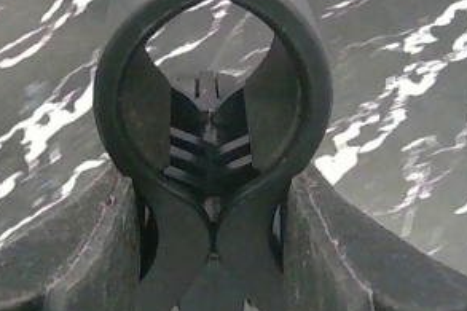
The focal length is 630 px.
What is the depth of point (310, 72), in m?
0.108
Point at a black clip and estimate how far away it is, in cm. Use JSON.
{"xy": [211, 149], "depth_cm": 14.0}
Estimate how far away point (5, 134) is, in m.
0.391
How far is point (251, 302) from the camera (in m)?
0.138
